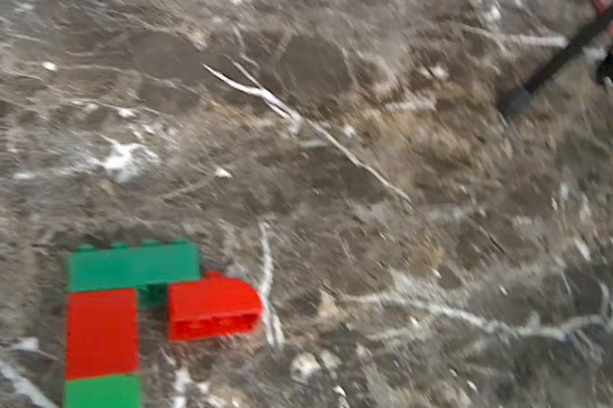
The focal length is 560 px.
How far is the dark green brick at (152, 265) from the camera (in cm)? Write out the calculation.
True span ≈ 6.4 cm
Edges: (69, 272), (199, 262)
Span in pixels = √((199 - 69)² + (272 - 262)²) = 130 px
Depth = focal length × true span / span in pixels = 560 × 6.4 / 130 = 27.6 cm
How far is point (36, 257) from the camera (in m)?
0.31
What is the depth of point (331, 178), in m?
0.38
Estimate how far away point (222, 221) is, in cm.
34.6
